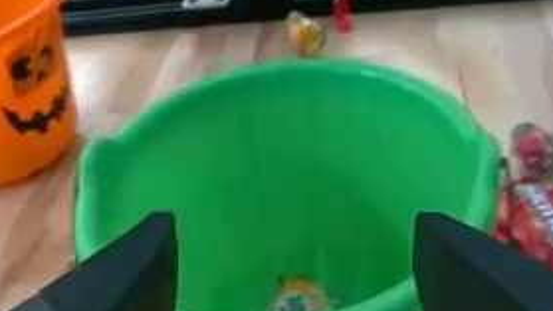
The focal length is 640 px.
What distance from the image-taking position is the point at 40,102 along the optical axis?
46.2 centimetres

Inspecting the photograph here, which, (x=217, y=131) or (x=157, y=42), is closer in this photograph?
(x=217, y=131)

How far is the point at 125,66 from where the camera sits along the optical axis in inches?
24.50

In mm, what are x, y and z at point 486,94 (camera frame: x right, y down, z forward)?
(161, -48, 503)

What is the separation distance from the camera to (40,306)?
71mm

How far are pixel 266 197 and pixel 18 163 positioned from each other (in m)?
0.230

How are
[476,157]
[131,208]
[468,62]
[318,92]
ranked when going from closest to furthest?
[476,157] < [131,208] < [318,92] < [468,62]

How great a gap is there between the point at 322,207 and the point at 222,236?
0.183ft

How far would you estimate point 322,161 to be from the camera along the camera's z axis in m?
0.342

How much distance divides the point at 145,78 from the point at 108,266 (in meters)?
0.534

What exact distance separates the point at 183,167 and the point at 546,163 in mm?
228

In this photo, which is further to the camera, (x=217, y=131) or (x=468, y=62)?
(x=468, y=62)

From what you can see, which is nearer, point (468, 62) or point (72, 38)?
point (468, 62)

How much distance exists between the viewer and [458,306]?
0.297ft

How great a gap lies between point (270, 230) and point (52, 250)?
168 mm

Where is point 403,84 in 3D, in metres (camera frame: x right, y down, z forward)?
(0.057, -0.033, 0.295)

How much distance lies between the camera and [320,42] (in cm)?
57.9

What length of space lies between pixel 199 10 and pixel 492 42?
0.286 meters

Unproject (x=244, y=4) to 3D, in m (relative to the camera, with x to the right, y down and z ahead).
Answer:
(-0.034, -0.154, 0.649)

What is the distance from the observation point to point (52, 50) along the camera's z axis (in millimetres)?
459

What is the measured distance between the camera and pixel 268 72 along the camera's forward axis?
32.7 cm

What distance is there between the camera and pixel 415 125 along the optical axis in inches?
11.59

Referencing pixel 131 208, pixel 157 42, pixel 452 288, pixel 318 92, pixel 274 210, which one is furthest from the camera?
pixel 157 42
